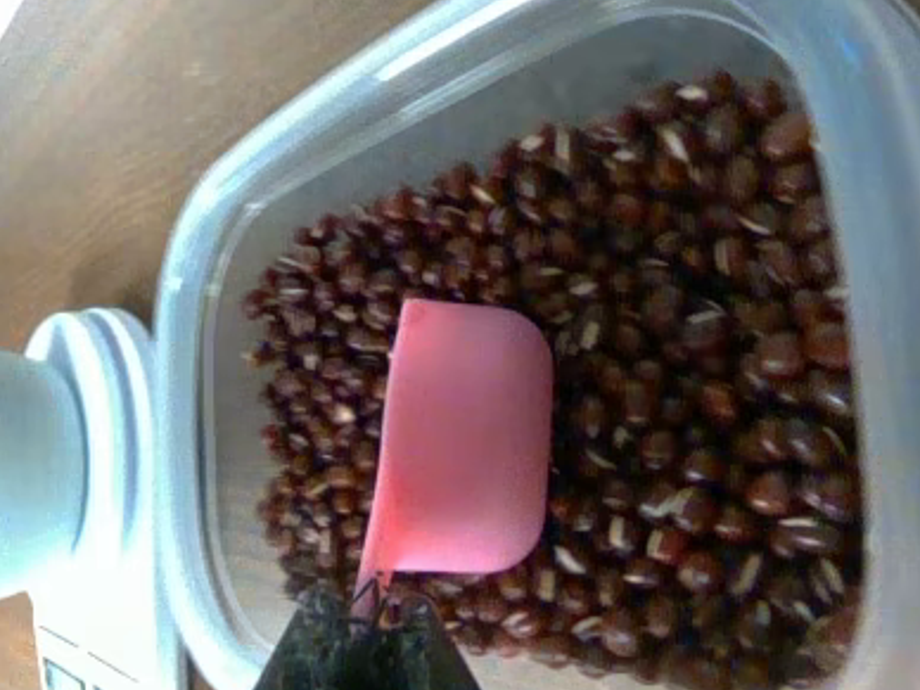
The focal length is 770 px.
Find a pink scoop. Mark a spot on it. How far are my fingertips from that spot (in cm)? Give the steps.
Where the fingertips would meet: pixel (380, 632), depth ≈ 9.5 cm
Pink scoop: pixel (461, 496), depth ≈ 12.1 cm
Forward = object depth - fingertip depth = 12.1 - 9.5 = 2.6 cm
Right of the fingertips ≈ 1.3 cm
Down from the fingertips ≈ -1.2 cm
Distance = √(forward² + right² + down²) = √(2.6² + 1.3² + (-1.2)²) = 3.1 cm
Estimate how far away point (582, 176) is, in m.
0.135
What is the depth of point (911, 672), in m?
0.069
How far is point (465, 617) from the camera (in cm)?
14.6
